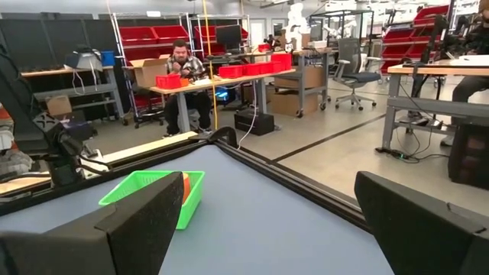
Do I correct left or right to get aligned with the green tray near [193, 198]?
Left, as far as I can tell.
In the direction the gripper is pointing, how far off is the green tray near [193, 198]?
Approximately 26.3 cm.
